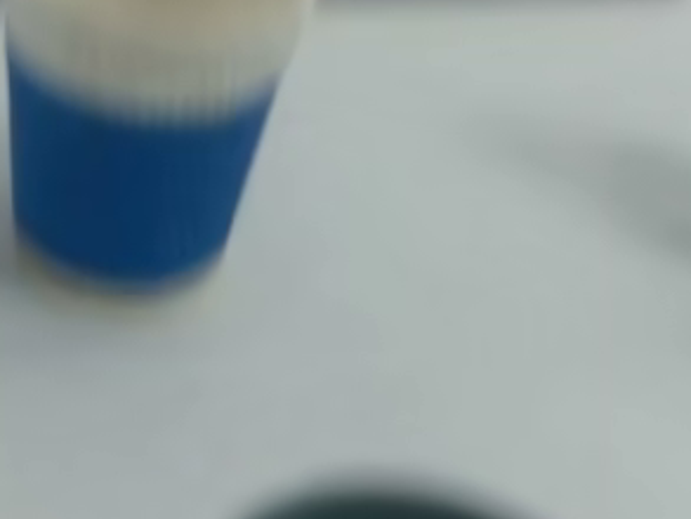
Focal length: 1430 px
(1) Estimate the camera's range to the spot at (104, 279).
[a] 22.9 inches
[b] 34.3 inches
[c] 15.2 inches
[d] 10.1 inches
Solution: c
(2) Estimate the camera's range to the spot at (404, 60).
[a] 21.1 inches
[b] 11.0 inches
Solution: a
(3) Estimate the camera's range to the spot at (95, 442).
[a] 7.9 inches
[b] 13.5 inches
[c] 23.1 inches
Solution: b
